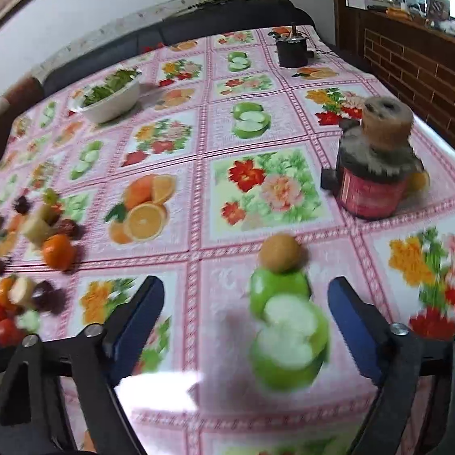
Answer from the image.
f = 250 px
**Before I do anything, I need to know how wide the pale round fruit at (280, 252) is. Round it. Tell me briefly.**
The pale round fruit at (280, 252): about 1 in.

**How far from the camera would you say the fruit-print cloth at (440, 266) is? Round it. Tell me briefly.**
Roughly 6 in from the viewpoint.

